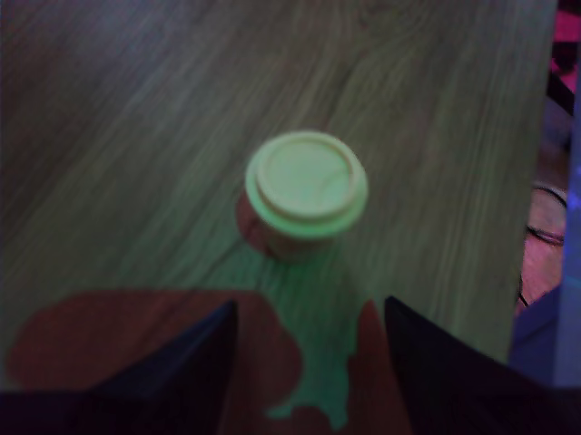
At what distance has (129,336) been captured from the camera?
13.3 centimetres

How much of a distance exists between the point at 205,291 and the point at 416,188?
0.095m

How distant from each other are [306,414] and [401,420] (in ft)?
0.098

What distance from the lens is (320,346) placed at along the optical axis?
5.38 inches

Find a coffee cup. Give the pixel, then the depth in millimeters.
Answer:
(306, 189), 120 millimeters

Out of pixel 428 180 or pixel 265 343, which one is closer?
pixel 265 343

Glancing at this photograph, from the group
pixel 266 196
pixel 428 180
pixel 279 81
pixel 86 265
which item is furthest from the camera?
pixel 279 81

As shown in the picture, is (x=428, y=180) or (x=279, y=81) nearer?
(x=428, y=180)

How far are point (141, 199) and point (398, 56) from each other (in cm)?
14.4

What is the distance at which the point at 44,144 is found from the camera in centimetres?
16.5

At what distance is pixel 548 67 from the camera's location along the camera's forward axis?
0.704ft

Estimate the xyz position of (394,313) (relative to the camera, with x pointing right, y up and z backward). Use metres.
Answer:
(0.028, -0.026, -0.115)

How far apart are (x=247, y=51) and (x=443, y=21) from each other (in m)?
0.110

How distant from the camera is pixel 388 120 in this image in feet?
0.614

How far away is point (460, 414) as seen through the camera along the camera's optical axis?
0.256 ft

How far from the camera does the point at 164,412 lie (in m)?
0.077

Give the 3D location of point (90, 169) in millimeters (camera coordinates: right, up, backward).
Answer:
(-79, 20, -161)

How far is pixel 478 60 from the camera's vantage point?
0.213 m
